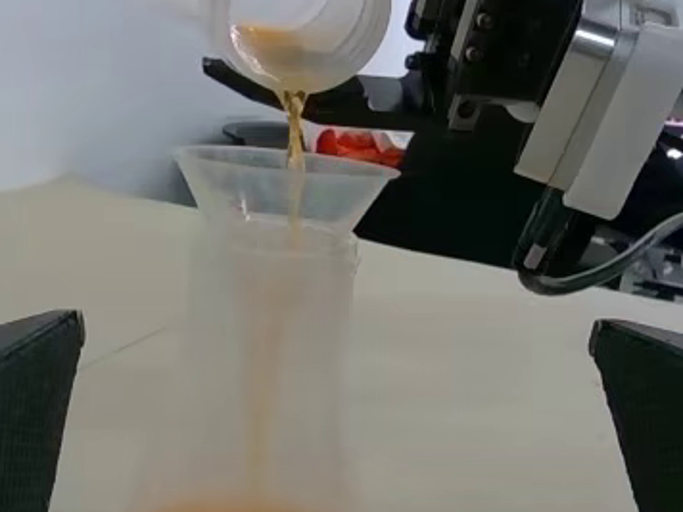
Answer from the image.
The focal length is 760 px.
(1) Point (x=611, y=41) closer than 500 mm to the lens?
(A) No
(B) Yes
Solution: B
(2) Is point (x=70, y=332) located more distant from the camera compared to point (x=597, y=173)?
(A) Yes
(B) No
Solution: B
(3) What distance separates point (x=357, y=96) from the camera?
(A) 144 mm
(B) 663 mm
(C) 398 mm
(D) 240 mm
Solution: D
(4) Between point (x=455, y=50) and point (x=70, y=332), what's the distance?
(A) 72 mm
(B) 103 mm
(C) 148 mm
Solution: C
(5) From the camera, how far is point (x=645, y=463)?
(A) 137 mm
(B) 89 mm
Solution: B
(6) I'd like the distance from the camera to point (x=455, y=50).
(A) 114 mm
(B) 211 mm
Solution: B
